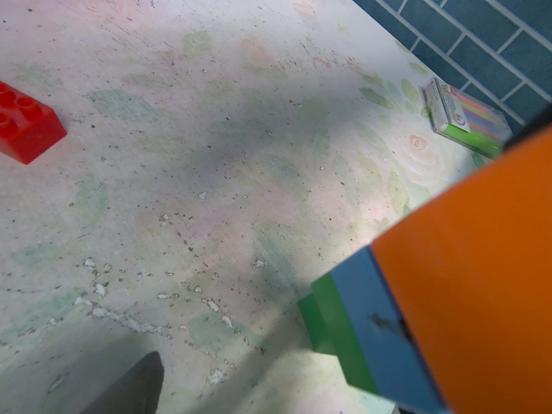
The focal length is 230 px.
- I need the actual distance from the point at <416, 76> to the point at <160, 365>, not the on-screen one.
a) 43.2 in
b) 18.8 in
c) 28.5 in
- b)
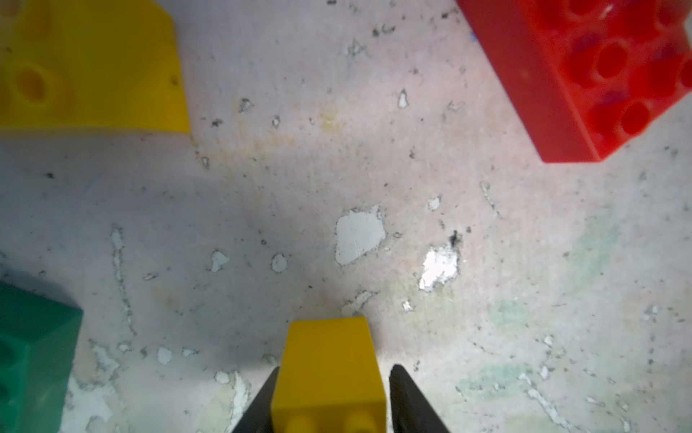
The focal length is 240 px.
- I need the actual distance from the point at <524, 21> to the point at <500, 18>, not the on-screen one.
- 0.3 in
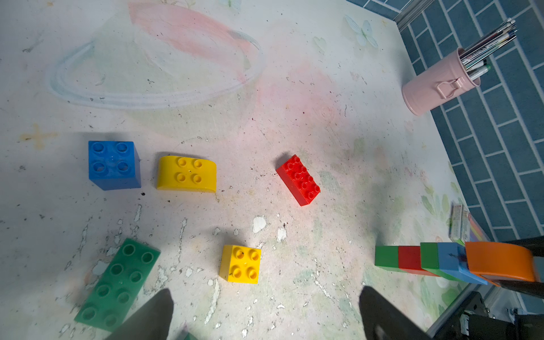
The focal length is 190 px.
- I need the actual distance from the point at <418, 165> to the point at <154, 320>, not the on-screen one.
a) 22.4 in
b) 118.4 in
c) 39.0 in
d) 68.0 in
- a)
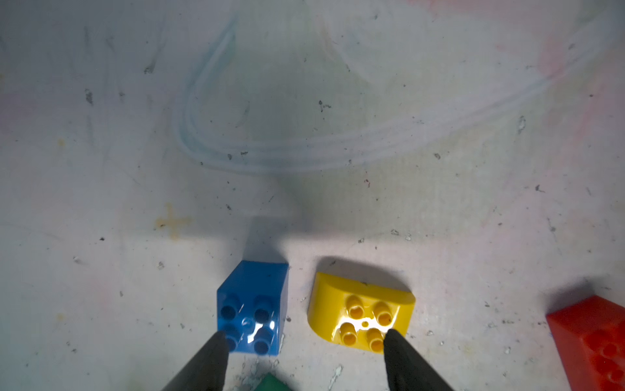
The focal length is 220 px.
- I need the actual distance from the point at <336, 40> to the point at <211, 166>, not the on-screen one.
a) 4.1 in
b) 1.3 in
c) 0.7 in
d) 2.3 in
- a)
